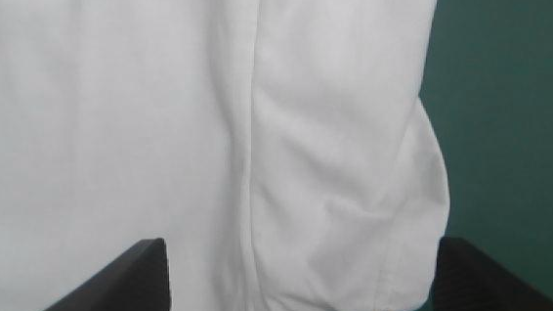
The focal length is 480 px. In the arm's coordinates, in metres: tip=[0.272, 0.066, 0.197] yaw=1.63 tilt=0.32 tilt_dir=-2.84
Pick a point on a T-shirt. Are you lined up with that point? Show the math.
T-shirt: at (206, 92)
Spot straight below the gripper: (313, 198)
Error right in the picture ≈ -0.054 m
Error up in the picture ≈ 0.051 m
Picture right, in the arm's axes = (cos(yaw), sin(yaw)) = (cos(1.63), sin(1.63)) = (-0.059, 0.998)
Picture up, in the arm's axes = (-sin(yaw), cos(yaw)) = (-0.998, -0.059)
Move = error right * picture right + error up * picture up = -0.054 * (-0.059, 0.998) + 0.051 * (-0.998, -0.059) = (-0.048, -0.057) m
New position = tip + move = (0.272, 0.066) + (-0.048, -0.057) = (0.224, 0.009) m
Distance to move = sqrt((-0.048)^2 + (-0.057)^2) = 0.075 m
Lined up (within 0.02 m)? 0.075 >= 0.02, so no
